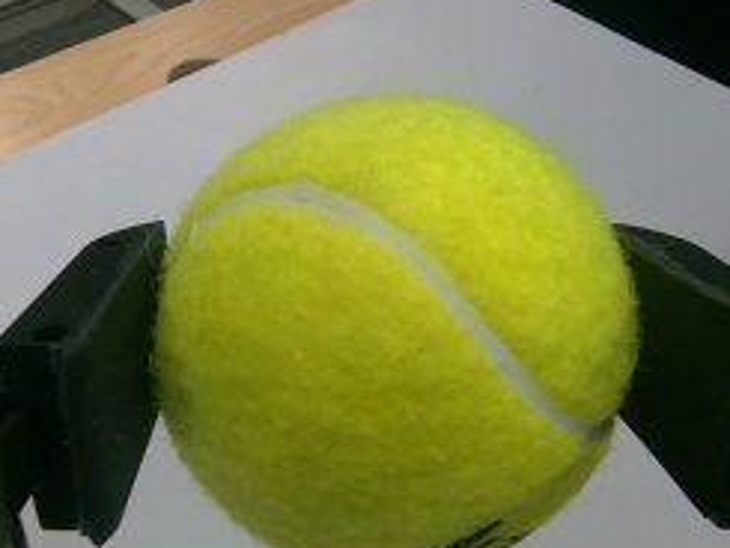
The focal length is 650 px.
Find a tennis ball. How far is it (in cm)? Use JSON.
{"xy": [397, 329], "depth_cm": 7.5}
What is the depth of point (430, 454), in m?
0.079
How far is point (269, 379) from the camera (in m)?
0.080
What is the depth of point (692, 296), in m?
0.087
